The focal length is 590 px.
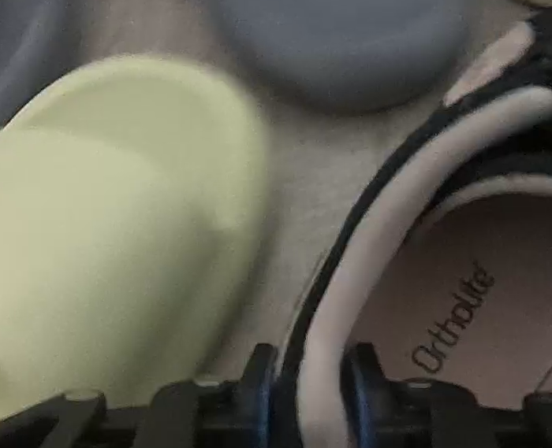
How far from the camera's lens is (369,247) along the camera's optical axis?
10.9cm

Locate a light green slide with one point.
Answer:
(85, 216)

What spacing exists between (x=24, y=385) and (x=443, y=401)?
98 mm

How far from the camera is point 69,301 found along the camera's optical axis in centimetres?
14.7

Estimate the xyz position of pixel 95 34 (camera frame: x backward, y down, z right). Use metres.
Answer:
(-0.256, -0.087, -0.085)

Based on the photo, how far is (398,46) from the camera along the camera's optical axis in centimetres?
20.2

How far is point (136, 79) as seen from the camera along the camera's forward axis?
214 mm

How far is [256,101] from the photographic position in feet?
0.759

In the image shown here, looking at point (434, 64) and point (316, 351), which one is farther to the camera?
point (434, 64)

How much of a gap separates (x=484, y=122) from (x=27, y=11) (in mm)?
203

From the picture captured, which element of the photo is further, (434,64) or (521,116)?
(434,64)

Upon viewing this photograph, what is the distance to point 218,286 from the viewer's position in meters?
0.185

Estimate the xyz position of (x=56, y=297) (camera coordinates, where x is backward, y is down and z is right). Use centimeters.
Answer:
(-14.6, 1.9, -5.8)

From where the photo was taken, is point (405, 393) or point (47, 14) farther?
point (47, 14)

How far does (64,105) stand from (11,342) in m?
0.106

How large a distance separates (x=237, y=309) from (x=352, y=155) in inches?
2.82

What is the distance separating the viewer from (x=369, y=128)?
0.223m

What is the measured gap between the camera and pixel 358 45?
0.666ft
